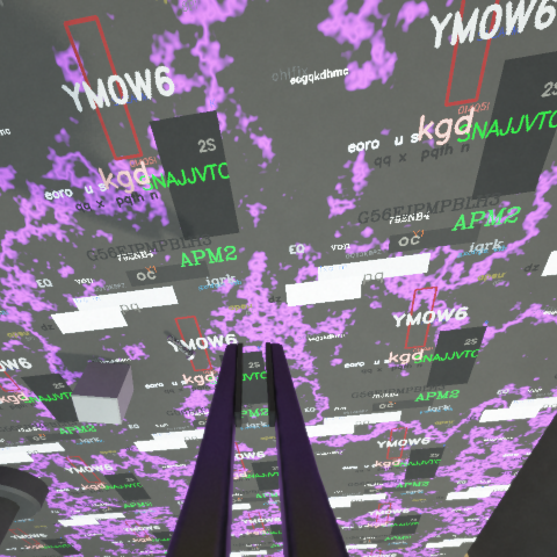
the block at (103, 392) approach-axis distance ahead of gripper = 0.040 meters
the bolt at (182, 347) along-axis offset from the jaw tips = 0.063 meters
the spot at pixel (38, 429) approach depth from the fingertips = 0.069 meters
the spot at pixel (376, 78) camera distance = 0.146 meters
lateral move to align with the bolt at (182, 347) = Left: 0.053 meters
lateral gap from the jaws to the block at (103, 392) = Left: 0.108 meters
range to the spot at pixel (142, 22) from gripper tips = 0.151 meters
